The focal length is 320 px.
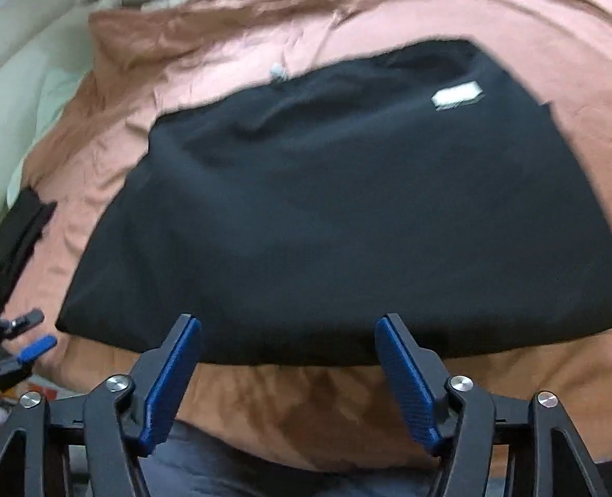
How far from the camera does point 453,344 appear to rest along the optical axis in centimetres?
16.3

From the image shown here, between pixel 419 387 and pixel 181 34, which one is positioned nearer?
pixel 419 387

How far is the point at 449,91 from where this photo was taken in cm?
25.0

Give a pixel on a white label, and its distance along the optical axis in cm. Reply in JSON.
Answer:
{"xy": [456, 94], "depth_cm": 24.3}

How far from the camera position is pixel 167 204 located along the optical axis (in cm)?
31.1

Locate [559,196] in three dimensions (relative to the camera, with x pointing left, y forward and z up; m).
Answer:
(-0.178, 0.172, 0.034)

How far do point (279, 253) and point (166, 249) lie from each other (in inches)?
4.98

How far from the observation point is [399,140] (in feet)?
0.792

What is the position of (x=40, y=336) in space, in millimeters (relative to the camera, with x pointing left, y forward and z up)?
(369, 325, -129)

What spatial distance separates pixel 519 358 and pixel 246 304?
18.6 centimetres

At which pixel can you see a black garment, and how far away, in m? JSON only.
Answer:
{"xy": [334, 201], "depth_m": 0.239}

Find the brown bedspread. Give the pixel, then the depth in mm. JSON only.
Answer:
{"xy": [438, 3], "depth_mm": 417}

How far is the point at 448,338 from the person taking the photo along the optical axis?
0.164 meters

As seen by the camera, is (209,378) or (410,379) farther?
(209,378)

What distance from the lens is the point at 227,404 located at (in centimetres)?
21.3

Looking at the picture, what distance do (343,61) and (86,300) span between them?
39.4cm

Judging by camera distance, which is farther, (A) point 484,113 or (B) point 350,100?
(B) point 350,100

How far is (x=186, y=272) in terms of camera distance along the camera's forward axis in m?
0.265

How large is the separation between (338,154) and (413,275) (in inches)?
5.01

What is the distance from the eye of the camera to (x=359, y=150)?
0.256 meters
